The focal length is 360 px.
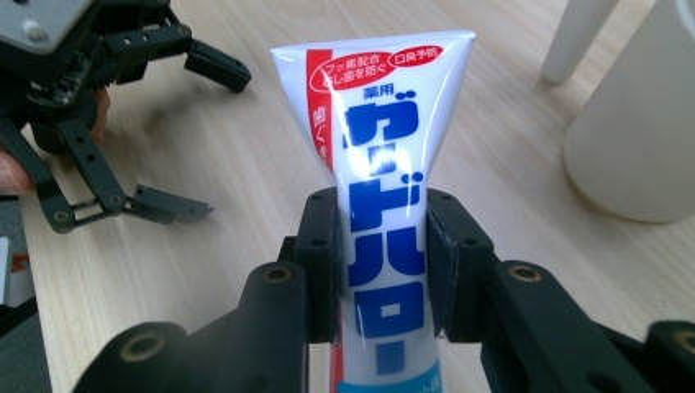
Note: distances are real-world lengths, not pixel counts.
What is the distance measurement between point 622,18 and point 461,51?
0.216 meters

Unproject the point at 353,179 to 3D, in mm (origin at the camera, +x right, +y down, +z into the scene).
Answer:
(2, -4, 87)

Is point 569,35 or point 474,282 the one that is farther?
point 569,35

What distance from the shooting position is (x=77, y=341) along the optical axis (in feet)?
0.665

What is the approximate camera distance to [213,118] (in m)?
0.250

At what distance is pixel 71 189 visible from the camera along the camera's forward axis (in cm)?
23.1

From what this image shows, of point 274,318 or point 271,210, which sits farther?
point 271,210

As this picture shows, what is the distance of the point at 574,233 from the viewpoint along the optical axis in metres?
0.178

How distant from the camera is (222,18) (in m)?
0.291

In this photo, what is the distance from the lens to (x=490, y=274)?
7.3 centimetres

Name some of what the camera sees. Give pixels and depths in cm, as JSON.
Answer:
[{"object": "toothpaste tube", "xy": [386, 197], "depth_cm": 8.7}]

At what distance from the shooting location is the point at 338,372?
9.4 cm

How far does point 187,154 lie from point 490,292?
22.4 centimetres

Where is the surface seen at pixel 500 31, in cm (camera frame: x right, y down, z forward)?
(10.2, -10.9, 23.6)

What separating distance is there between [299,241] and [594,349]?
5.3 cm

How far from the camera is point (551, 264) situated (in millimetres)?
174

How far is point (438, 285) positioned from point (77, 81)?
0.630 ft
